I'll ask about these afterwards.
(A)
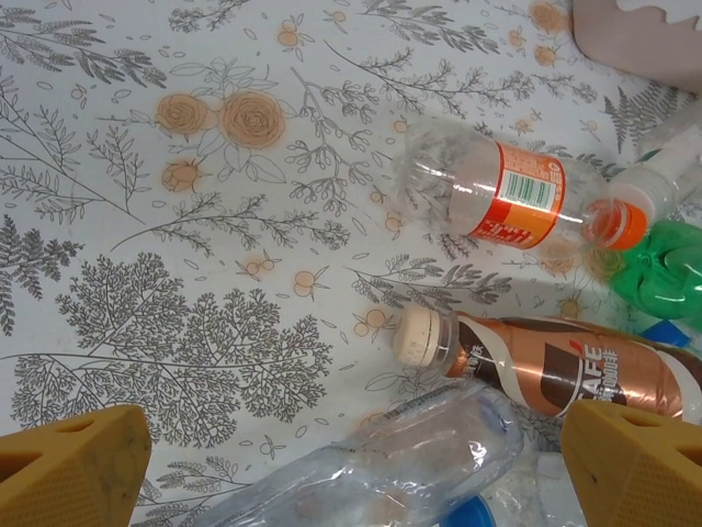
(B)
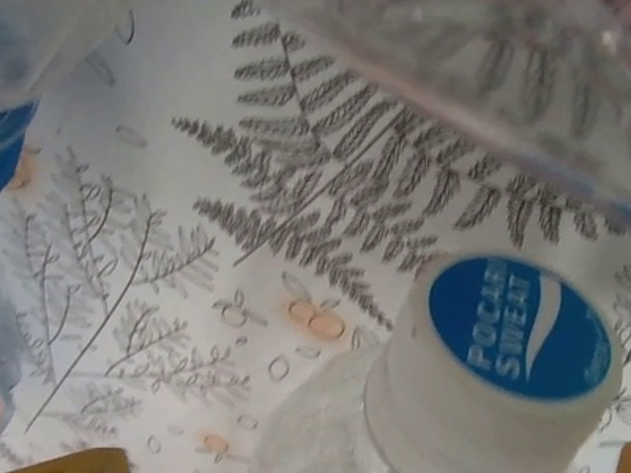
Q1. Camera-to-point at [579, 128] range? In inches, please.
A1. 3.6

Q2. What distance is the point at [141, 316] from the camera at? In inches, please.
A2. 6.5

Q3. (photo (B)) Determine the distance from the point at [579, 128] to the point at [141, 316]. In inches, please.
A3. 4.7

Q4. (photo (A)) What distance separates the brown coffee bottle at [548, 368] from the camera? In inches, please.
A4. 8.8

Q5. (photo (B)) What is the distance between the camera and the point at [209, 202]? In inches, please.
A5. 5.1

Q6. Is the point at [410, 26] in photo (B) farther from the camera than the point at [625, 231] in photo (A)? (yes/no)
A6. no

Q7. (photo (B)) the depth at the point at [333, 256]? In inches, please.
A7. 5.0

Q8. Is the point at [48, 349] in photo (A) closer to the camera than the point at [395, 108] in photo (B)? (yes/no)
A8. no

